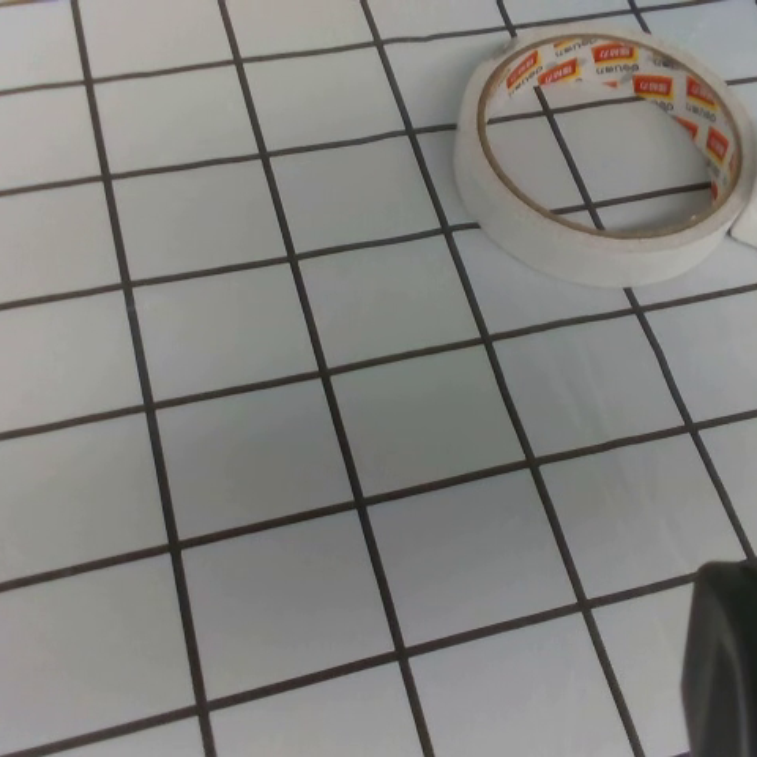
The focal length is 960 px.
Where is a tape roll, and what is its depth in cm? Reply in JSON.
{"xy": [631, 62], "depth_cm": 36.7}
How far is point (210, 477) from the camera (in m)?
0.275
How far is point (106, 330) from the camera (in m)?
0.295
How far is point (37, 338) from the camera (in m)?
0.292
